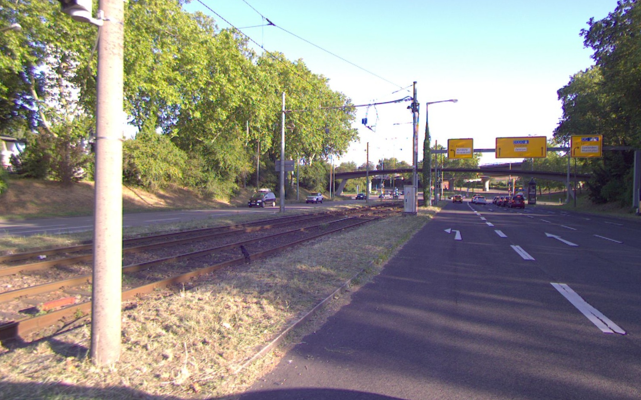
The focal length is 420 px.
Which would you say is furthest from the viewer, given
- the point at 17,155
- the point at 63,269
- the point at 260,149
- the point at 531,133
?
the point at 260,149

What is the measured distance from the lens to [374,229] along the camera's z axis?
50.3 feet

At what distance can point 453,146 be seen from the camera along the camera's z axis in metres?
43.2

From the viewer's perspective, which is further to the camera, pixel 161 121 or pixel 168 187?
pixel 161 121

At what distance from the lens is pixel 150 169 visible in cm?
3871

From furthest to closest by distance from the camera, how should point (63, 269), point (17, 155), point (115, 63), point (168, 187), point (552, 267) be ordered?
point (168, 187), point (17, 155), point (552, 267), point (63, 269), point (115, 63)

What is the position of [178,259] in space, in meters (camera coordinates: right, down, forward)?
(-3.22, 1.29, 9.61)

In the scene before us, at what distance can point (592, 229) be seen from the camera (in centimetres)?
1857

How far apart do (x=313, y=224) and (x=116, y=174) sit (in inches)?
638

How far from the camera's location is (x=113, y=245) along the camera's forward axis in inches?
136

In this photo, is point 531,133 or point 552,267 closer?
point 552,267

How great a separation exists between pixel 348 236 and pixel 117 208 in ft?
31.7

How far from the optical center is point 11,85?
37115 millimetres

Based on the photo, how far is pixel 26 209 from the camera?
2703 centimetres

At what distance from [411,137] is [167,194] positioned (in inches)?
1052

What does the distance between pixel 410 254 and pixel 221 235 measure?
6793 millimetres

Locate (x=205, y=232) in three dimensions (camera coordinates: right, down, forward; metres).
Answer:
(-3.93, 1.08, 14.51)

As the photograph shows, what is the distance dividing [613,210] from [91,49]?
148 ft

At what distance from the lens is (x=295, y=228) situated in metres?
17.1

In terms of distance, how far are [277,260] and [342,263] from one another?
50.6 inches

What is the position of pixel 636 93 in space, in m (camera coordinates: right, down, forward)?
(30.03, -9.69, 40.14)

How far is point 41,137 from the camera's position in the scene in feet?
105

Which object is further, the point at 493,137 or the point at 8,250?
the point at 493,137
